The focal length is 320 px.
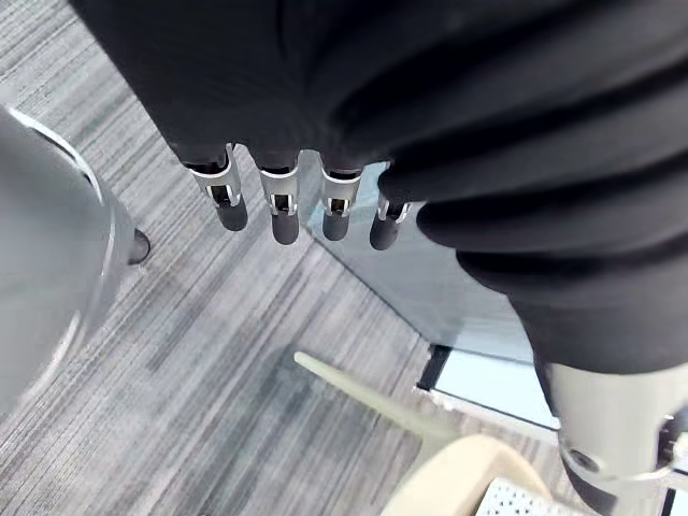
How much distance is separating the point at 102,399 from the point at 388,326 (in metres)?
0.595

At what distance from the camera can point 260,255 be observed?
66.6cm

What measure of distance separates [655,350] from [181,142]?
146 mm

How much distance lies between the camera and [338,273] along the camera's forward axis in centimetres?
76.1

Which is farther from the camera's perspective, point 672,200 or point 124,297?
point 124,297

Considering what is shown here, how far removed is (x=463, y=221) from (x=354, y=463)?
873 millimetres

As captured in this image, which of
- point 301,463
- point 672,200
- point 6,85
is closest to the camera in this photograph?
point 672,200

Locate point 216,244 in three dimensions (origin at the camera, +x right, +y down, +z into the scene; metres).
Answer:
(-0.260, -0.048, 0.620)

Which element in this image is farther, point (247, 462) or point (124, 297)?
point (247, 462)

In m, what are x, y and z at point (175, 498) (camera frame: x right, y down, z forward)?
(-0.323, 0.415, 0.595)

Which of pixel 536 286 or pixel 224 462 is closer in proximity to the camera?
pixel 536 286

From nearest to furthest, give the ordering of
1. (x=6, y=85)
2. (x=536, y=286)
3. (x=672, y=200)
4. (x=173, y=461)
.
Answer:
1. (x=672, y=200)
2. (x=536, y=286)
3. (x=6, y=85)
4. (x=173, y=461)

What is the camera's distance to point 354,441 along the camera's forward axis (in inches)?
31.49

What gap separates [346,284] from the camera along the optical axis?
77.3 cm

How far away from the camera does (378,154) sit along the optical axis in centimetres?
7.5

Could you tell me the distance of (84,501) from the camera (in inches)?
20.70

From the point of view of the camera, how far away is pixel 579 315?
0.302ft

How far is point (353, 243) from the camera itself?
65.9cm

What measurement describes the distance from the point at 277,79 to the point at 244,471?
30.30 inches

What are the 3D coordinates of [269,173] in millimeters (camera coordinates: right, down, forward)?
(-36, -42, 141)

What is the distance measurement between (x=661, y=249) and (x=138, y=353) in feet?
2.196

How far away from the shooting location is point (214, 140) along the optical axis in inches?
3.36

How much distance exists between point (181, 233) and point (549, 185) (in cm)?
63.3
